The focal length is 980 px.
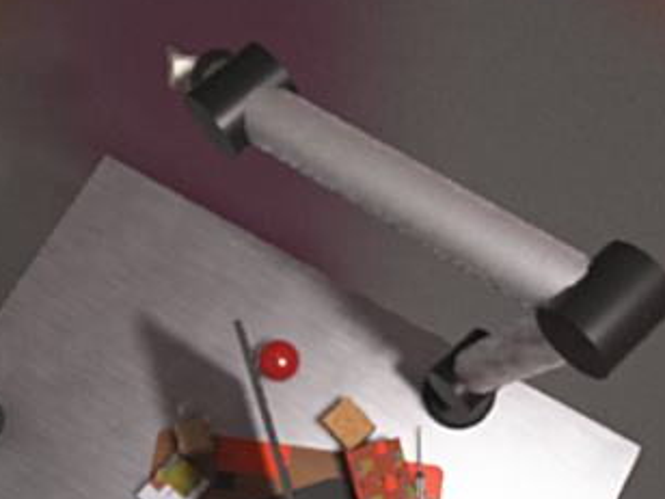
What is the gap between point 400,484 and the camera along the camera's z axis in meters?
1.316

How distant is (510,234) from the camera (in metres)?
0.849

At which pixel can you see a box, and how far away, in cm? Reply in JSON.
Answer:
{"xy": [348, 424], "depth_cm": 136.7}

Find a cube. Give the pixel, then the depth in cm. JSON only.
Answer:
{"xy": [195, 437], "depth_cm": 135.8}

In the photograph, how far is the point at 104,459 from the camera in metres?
1.392

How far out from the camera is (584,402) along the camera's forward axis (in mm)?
2275

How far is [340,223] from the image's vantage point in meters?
2.427

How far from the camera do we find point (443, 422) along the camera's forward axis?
137.9 cm

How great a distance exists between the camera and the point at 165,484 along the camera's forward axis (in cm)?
135.2
